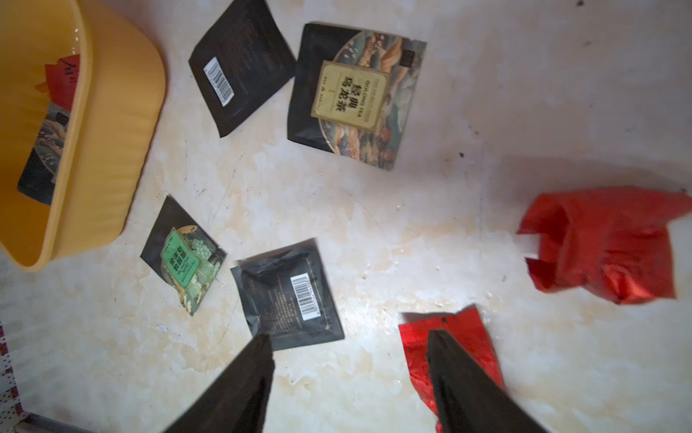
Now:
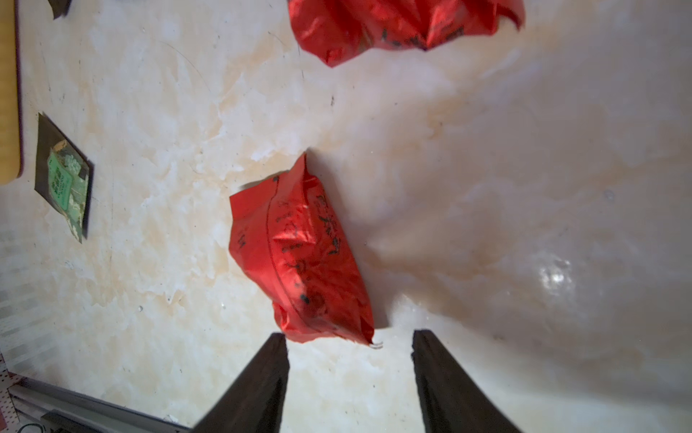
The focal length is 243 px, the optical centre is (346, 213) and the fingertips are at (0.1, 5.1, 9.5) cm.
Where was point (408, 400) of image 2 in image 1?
out of view
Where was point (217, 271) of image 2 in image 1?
[358, 369]
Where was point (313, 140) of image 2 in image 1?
[480, 299]
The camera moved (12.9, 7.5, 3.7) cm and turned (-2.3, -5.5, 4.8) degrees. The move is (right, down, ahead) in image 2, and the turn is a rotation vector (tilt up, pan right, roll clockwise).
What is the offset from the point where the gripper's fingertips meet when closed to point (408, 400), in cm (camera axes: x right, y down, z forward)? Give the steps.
In image 1: out of view, so can't triangulate
Depth by eye ≈ 12.4 cm
Right of the camera ≈ 3.2 cm
Down from the camera ≈ 8.9 cm
Offset = (right, down, depth) - fingertips = (3.2, 8.9, 12.4) - (0.1, 5.1, 9.5) = (3.1, 3.8, 2.9) cm
Between the fingers? no
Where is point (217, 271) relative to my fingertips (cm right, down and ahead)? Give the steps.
In image 1: (358, 369)
Lens distortion: small
Without the rotation = (358, 369) rotated by (2.3, 5.5, -4.8) degrees = (393, 355)
Shift in x = 393 - 217 = 176 px
Pixels from centre = 393 - 346 = 47 px
Depth = (focal length · move right - pixels from centre · move ahead) / shift = (243 · 12.9 - 47 · 3.7) / 176 = (3134.7 - 173.9) / 176 = 2960.8 / 176 = 16.8 cm
Right of the camera ≈ -9.0 cm
Down from the camera ≈ 3.7 cm
Offset = (right, down, depth) - fingertips = (-9.0, 3.7, 16.8) - (0.1, 5.1, 9.5) = (-9.1, -1.4, 7.3) cm
Between the fingers? no
